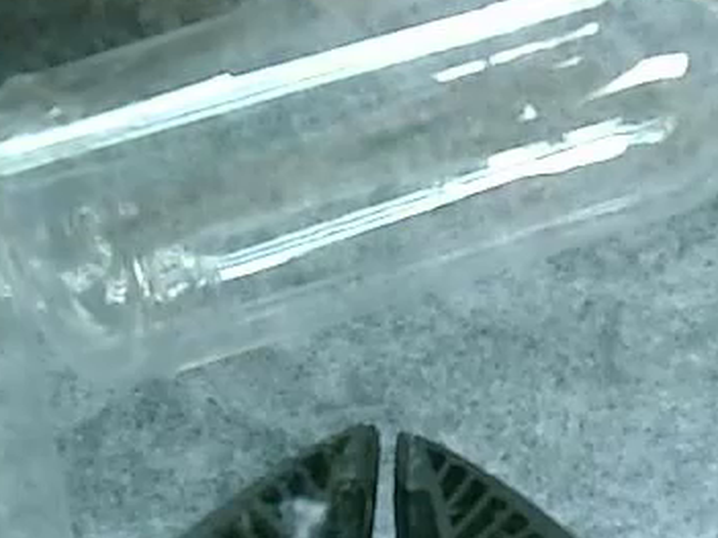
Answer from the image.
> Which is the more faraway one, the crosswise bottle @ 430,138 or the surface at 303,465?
the crosswise bottle @ 430,138
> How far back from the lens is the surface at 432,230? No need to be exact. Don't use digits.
fourteen centimetres
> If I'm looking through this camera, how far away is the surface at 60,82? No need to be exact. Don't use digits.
fifteen centimetres
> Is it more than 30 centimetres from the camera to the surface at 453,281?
no
